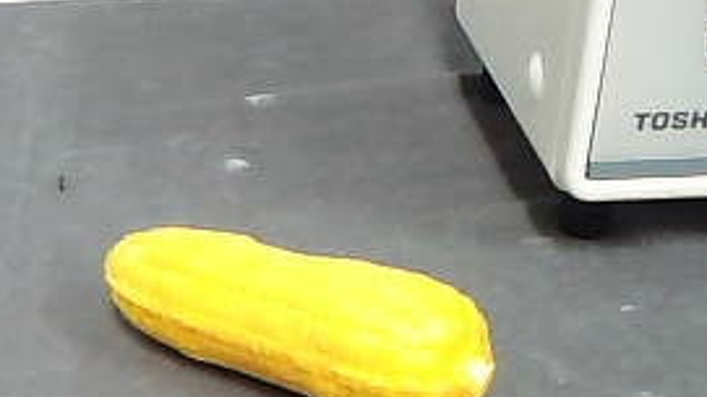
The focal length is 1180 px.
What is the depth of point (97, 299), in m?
0.427
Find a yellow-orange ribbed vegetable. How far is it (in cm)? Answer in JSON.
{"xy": [384, 343], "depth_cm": 32.7}
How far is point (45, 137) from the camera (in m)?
0.558
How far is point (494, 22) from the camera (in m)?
0.509
